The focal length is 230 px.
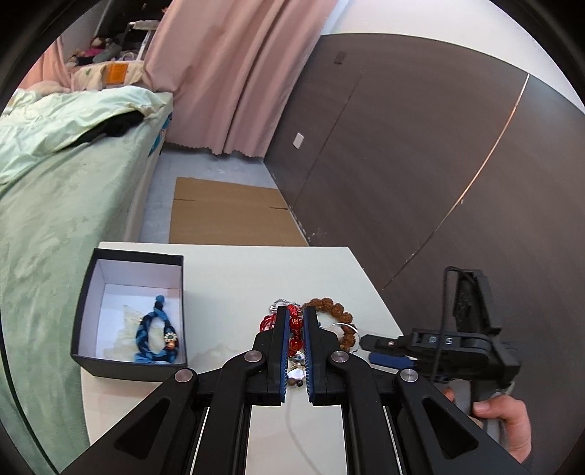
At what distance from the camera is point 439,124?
539 millimetres

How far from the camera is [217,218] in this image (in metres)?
1.044

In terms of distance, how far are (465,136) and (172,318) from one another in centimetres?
82.4

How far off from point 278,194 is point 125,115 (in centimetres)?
106.9

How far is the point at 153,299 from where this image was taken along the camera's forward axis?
0.704 feet

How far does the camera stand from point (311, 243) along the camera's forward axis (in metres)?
1.147

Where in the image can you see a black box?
(110,351)

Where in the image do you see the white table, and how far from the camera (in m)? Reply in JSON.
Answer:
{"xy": [238, 278], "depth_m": 0.293}

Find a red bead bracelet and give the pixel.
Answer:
[295, 331]

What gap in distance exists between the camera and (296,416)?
190mm

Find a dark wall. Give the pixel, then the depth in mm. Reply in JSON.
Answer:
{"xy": [421, 146], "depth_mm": 615}

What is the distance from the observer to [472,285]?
183 mm

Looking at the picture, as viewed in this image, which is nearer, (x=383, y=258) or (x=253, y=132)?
(x=383, y=258)

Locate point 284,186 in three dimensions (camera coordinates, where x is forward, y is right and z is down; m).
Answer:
(1.411, -0.065, -0.440)

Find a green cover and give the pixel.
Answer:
(55, 190)

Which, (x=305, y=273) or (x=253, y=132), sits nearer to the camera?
(x=305, y=273)

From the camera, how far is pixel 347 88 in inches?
35.25

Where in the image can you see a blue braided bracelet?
[154,336]

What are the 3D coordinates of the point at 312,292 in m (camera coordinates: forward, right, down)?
(0.327, 0.027, 0.056)

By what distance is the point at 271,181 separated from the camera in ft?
5.025

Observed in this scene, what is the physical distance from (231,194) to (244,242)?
394mm

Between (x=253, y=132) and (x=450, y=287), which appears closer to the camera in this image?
(x=450, y=287)

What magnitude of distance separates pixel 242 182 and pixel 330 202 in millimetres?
644
